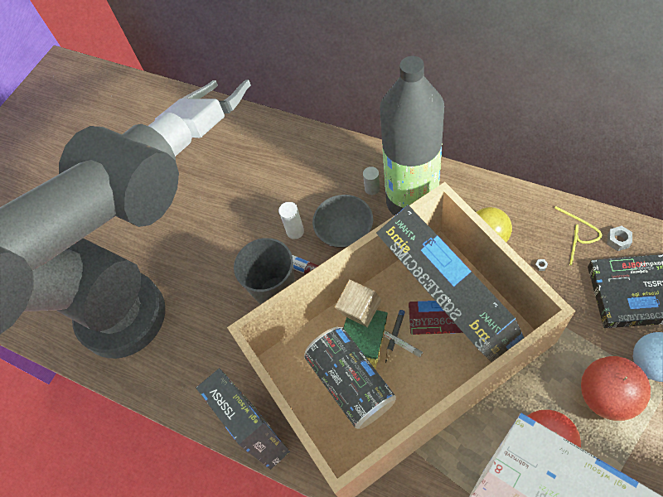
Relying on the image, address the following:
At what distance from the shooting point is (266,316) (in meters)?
0.85

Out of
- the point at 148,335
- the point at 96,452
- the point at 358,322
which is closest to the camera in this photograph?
the point at 358,322

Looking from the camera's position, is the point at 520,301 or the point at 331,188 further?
the point at 331,188

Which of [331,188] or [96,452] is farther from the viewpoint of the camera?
[96,452]

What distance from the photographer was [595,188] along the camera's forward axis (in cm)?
127.5

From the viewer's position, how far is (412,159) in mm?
868

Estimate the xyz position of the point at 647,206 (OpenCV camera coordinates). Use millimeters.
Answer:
(651, -86, 1253)

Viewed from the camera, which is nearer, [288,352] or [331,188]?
[288,352]

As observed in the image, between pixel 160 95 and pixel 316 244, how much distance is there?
0.48m

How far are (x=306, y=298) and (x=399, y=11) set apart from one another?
1.866 feet

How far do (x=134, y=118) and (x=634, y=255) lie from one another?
0.94m

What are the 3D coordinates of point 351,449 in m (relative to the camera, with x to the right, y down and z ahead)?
(0.028, 0.280, 0.849)

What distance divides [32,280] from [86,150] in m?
0.20

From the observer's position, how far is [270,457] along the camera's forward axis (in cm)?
81.4

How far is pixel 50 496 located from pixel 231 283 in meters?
0.96

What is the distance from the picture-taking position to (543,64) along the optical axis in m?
1.06

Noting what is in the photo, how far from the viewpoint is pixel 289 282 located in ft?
2.94

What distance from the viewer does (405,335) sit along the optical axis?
920mm

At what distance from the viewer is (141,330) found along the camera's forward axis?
0.94 metres

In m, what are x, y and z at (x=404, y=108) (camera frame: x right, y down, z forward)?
(0.095, -0.184, 0.799)

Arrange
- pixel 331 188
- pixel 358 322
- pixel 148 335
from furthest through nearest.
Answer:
pixel 331 188, pixel 148 335, pixel 358 322

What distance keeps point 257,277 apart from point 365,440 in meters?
0.30

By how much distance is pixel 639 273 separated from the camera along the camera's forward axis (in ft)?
2.96
